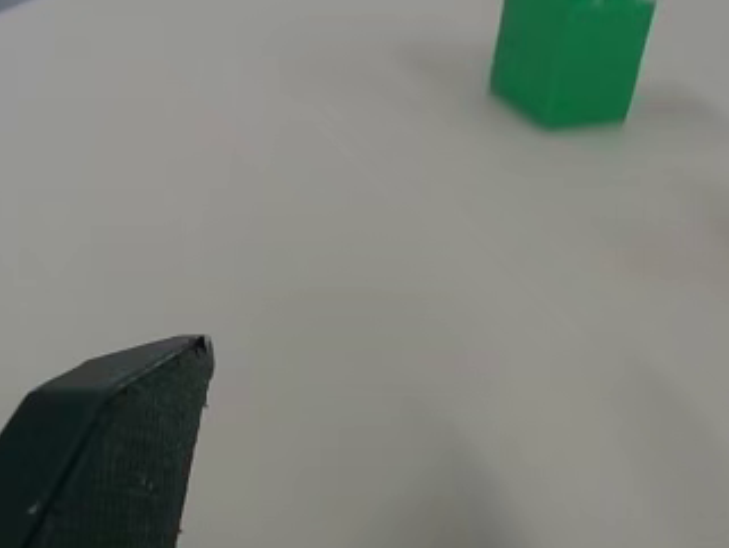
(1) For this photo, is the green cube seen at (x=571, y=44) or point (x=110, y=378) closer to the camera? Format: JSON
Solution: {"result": "point (x=110, y=378)"}
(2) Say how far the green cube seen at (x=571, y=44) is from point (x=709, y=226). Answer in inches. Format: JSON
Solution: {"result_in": 2.8}
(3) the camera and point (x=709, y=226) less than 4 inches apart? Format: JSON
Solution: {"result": false}
